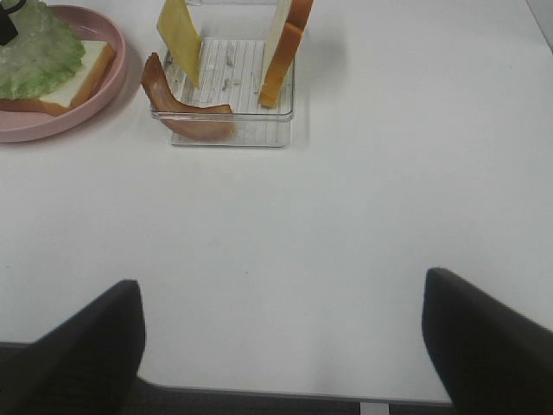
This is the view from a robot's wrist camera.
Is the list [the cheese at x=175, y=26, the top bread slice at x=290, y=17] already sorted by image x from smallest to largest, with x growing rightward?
Yes.

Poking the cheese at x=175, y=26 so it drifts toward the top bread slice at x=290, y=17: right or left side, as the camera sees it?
Left.

